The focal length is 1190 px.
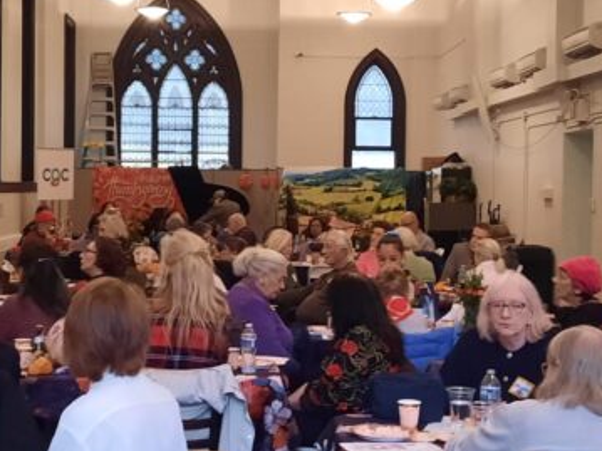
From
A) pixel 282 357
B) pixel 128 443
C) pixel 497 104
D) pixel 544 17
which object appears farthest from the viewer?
pixel 497 104

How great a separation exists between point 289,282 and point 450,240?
23.9 feet

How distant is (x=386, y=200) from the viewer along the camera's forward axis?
18052 millimetres

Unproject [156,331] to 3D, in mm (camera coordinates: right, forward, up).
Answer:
(-606, 5003, -444)

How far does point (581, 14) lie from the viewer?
12.9m

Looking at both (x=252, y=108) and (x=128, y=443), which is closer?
(x=128, y=443)

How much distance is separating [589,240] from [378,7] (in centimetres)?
794

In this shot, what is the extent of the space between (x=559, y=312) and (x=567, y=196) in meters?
7.01

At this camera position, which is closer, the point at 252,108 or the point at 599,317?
the point at 599,317

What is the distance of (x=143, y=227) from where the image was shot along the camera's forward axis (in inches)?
666

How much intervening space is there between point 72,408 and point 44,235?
305 inches

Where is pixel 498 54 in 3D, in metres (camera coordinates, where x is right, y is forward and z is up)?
(2.72, 16.36, 2.36)

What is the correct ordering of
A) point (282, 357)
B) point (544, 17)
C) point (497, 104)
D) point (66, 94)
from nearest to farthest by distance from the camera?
point (282, 357), point (544, 17), point (497, 104), point (66, 94)

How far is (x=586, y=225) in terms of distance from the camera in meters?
13.5

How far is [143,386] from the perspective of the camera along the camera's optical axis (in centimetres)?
327

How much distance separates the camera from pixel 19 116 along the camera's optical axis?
17.0 metres

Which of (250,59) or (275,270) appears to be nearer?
(275,270)

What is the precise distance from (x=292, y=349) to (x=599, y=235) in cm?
689

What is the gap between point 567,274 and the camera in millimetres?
6713

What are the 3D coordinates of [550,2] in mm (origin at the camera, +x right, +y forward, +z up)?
(2751, 13086, 2457)

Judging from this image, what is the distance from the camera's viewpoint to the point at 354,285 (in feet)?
16.1

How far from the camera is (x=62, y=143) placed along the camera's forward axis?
20.4m

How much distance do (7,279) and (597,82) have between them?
6.30 metres
